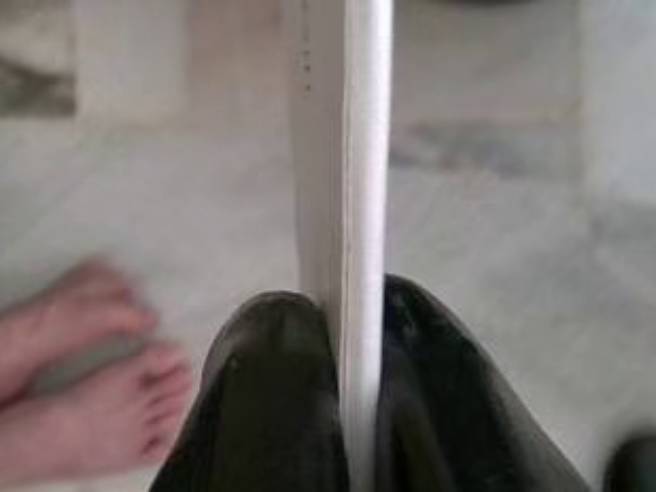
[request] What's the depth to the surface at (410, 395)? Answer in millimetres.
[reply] ~70 millimetres.
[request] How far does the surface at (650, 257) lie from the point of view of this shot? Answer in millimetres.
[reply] ~626 millimetres.
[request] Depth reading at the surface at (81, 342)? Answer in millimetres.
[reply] ~708 millimetres.
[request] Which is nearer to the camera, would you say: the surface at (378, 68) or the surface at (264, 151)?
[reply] The surface at (378, 68).
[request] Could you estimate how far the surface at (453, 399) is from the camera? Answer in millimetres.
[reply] ~69 millimetres.
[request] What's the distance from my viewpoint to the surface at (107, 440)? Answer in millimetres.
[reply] ~697 millimetres.
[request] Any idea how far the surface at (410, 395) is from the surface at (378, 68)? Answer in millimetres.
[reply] ~26 millimetres.
